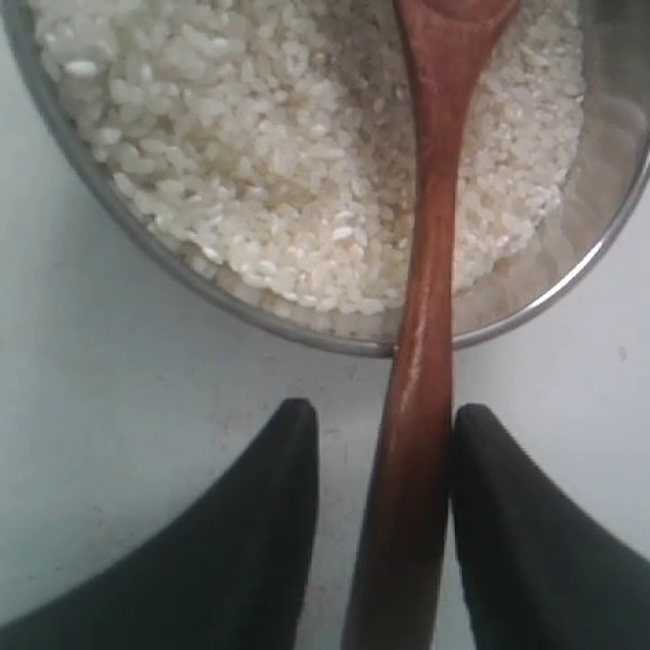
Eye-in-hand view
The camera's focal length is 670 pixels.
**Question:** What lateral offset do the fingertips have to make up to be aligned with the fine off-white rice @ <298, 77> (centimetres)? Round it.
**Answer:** Left 2 centimetres

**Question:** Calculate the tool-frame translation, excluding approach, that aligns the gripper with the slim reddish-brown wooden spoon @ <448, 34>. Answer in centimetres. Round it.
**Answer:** Right 1 centimetre, then up 7 centimetres

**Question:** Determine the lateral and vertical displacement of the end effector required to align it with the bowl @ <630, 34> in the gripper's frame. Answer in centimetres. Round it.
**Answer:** Right 6 centimetres and up 7 centimetres

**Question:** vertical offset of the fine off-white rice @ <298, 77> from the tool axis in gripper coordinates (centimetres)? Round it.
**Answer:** Up 7 centimetres

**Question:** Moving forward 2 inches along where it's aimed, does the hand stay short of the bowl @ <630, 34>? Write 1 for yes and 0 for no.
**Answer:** 1

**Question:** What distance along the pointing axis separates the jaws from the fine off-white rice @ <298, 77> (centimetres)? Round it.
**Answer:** 4 centimetres

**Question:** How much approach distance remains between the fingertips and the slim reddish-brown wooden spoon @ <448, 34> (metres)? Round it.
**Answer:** 0.02 metres

